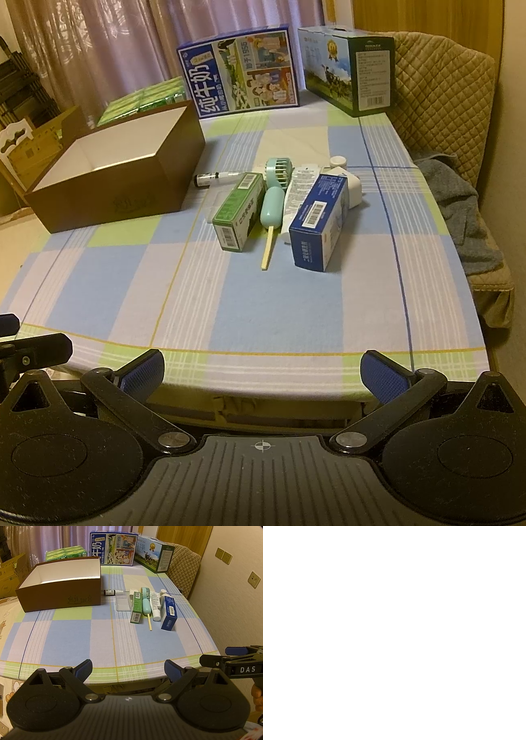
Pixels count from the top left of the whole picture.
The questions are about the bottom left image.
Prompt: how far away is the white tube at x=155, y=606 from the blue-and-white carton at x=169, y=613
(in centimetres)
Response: 8.7 centimetres

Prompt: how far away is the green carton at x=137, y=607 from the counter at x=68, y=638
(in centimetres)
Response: 23.9 centimetres

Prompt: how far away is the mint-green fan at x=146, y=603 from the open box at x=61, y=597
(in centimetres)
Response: 31.8 centimetres

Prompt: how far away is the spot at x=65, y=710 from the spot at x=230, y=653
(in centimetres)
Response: 29.6 centimetres

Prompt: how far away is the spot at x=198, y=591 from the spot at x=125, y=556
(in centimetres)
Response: 78.3 centimetres

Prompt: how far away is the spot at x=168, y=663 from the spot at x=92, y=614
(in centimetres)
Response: 36.8 centimetres

